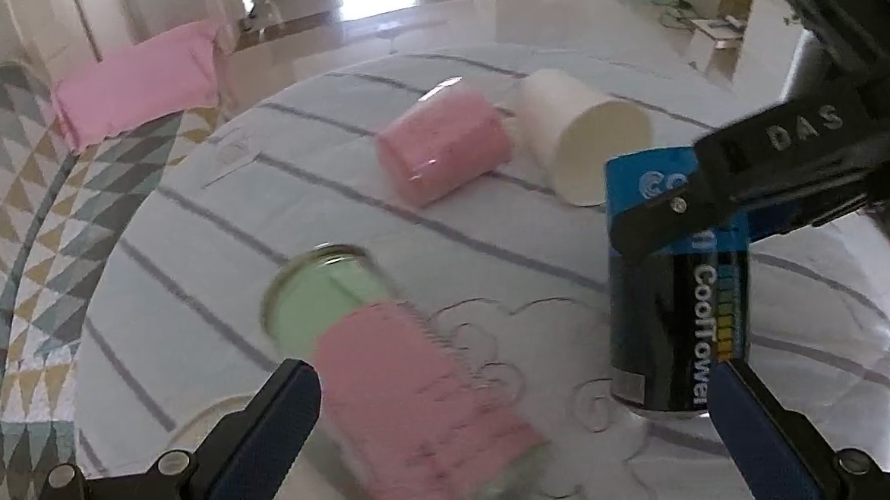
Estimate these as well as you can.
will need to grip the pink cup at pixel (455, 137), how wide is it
7.8 centimeters
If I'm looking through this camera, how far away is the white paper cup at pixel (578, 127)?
26.0 centimeters
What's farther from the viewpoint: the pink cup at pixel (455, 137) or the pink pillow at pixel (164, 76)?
The pink pillow
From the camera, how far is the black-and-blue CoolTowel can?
15.7 centimeters
